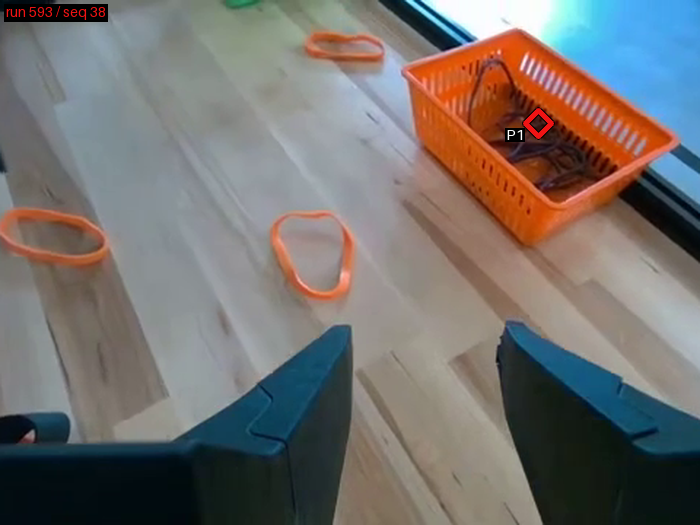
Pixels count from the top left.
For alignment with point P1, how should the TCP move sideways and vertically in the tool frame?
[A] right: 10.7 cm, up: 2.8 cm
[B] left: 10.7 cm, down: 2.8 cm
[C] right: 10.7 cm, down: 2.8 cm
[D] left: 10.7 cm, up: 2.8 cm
[A] right: 10.7 cm, up: 2.8 cm
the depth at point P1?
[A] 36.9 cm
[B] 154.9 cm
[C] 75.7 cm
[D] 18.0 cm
[A] 36.9 cm
